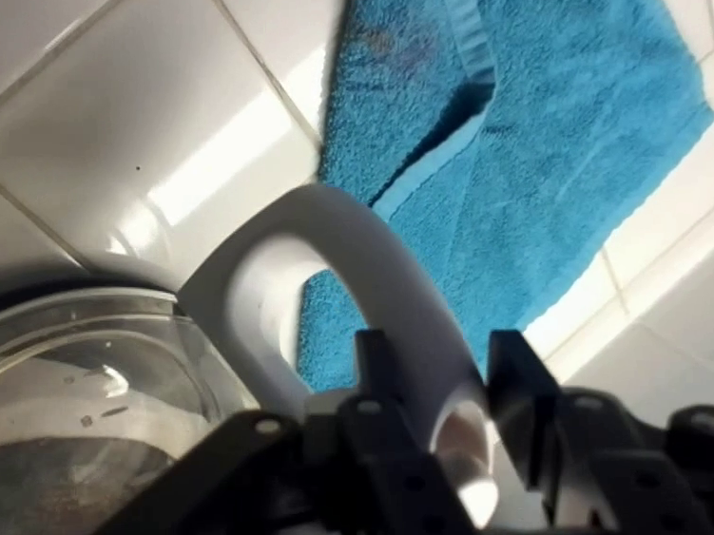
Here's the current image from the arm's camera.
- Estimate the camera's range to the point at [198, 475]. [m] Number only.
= 0.105
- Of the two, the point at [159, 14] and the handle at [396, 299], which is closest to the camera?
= handle at [396, 299]
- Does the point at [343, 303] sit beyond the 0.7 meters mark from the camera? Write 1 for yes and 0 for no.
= 0
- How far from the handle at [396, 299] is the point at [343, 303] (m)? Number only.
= 0.181
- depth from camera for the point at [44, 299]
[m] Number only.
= 0.271
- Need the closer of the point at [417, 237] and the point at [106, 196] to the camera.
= point at [106, 196]
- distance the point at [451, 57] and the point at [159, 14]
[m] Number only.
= 0.131
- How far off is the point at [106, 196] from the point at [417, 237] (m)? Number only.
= 0.152
